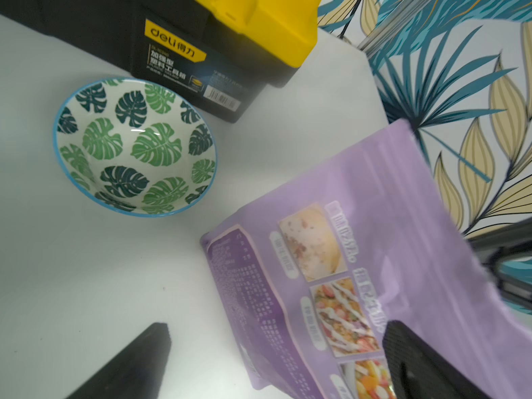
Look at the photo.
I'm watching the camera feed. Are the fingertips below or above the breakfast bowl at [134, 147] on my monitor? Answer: Below.
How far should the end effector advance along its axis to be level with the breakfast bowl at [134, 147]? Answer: 6.7 in.
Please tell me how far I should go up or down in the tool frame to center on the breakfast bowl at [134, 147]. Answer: 1.2 in up.
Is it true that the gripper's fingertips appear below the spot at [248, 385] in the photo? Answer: No.
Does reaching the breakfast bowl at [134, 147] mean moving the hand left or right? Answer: Left.
